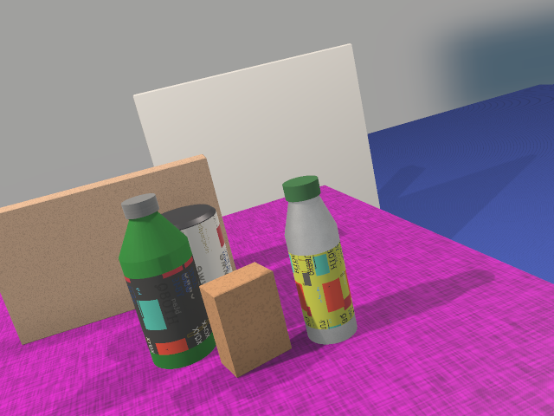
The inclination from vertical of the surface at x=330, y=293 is 0 deg.
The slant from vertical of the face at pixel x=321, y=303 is 0 deg.
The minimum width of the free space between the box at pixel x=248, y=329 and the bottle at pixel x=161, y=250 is 23 millimeters.
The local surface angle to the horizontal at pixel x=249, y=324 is 90 deg.
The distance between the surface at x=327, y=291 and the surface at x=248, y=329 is 73 millimeters.
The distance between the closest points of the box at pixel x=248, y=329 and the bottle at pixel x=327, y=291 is 19 millimeters.
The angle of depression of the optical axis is 16 deg.
